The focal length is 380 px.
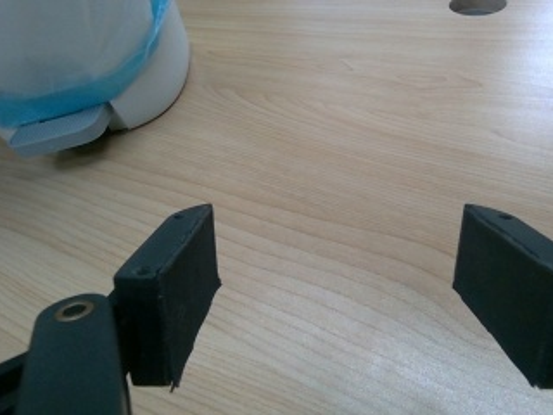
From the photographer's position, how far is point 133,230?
0.24 meters

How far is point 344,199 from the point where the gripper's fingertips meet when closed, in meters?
0.11

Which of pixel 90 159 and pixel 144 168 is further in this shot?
pixel 90 159

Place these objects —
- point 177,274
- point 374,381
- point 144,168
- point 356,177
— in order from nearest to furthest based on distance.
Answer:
1. point 177,274
2. point 374,381
3. point 356,177
4. point 144,168

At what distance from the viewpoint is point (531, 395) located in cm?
13.4

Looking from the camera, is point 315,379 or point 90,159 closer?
point 315,379

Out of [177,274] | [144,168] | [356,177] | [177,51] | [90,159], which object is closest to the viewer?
[177,274]

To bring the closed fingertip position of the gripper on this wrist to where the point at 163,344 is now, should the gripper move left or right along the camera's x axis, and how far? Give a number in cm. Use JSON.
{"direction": "left", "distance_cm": 3.8}

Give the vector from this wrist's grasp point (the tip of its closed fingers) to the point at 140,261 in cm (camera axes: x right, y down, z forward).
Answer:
(-4.4, 0.4, -3.5)

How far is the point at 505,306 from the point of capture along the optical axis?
8.0cm

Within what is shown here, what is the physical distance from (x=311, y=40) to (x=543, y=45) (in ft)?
0.63

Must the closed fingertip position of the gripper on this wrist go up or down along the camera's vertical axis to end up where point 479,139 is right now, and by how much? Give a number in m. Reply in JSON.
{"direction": "up", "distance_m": 0.049}

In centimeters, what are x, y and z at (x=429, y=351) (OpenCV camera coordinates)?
(6.4, 6.0, 15.2)

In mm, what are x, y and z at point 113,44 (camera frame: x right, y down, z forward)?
(-109, -110, 261)

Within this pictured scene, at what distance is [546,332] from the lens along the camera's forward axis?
6.7 cm

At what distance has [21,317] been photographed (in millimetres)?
212

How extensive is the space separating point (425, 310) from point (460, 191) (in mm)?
76

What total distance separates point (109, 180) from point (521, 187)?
26.4 cm

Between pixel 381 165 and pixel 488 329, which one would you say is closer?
pixel 488 329

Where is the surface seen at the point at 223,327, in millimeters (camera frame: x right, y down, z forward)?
(-25, 57, 181)

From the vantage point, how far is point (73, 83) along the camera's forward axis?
271 millimetres

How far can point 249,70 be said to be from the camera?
0.34 metres

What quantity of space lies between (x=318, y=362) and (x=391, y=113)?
0.18 m

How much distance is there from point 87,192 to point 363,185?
0.625 ft

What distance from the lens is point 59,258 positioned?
0.772ft

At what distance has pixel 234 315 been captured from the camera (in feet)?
0.60

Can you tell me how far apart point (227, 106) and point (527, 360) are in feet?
0.91
